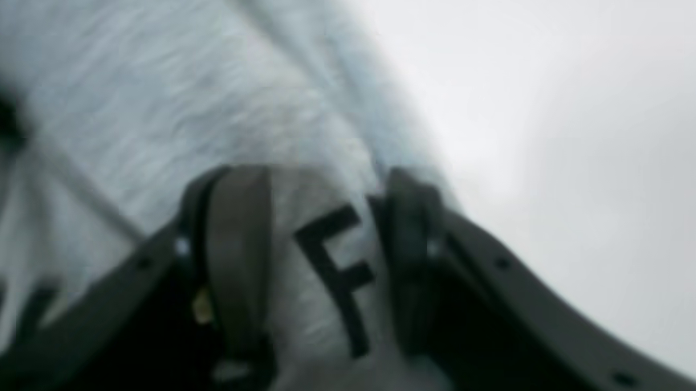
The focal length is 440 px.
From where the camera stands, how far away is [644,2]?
0.132 meters

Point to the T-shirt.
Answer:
(147,110)

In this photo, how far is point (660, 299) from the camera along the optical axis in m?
0.101

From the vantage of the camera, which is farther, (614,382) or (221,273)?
(221,273)

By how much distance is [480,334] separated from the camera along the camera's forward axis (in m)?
0.076

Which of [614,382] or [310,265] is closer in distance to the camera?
[614,382]

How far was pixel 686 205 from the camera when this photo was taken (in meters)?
0.108

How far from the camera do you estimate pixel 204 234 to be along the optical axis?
0.282 feet

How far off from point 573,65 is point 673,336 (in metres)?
0.075

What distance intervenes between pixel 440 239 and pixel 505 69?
7.2 cm

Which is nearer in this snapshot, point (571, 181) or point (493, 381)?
point (493, 381)

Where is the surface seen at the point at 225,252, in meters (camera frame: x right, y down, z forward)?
(-0.024, 0.011, 0.084)

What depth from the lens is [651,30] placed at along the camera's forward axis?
128mm

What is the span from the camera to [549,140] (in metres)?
0.122

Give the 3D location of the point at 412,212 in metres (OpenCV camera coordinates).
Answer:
(0.013, 0.004, 0.091)

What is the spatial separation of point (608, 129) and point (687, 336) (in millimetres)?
53

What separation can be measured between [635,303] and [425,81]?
0.267ft

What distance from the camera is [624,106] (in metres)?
0.121
